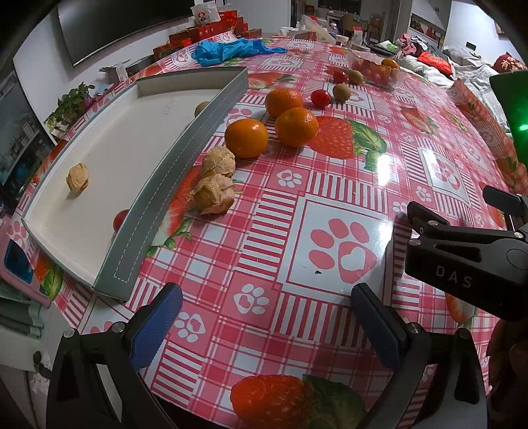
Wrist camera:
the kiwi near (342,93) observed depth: 0.21 meters.
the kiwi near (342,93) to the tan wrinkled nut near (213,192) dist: 0.21 meters.
